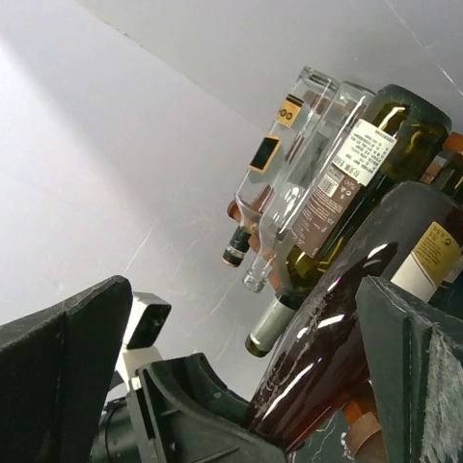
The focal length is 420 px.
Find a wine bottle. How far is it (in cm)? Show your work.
Location: (403, 248)
Opposite edges: (261, 437), (445, 195)
Size in the image = √((445 − 261)² + (437 − 195)²) = 304 px
Actual size ≈ 20.8 cm
Depth = focal length × actual size ÷ size in the image = 420 × 20.8 ÷ 304 = 28.7 cm
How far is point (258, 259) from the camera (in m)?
0.50
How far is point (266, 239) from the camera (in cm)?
48.3
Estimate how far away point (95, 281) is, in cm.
71.0
